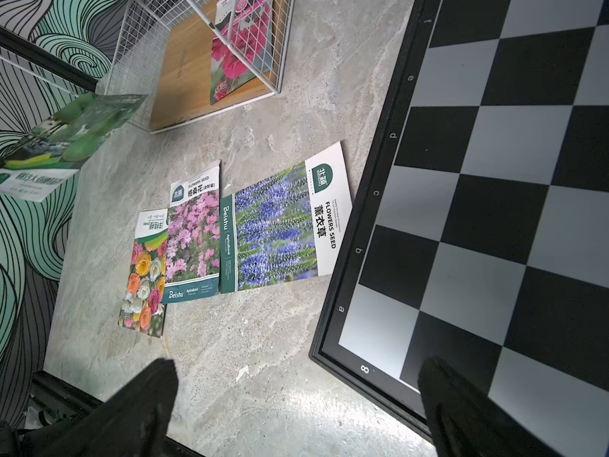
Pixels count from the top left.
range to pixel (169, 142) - 17 inches
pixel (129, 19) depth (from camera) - 23 inches
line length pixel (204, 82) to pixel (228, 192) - 7 inches
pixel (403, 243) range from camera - 7 inches
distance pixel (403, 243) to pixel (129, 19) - 31 inches
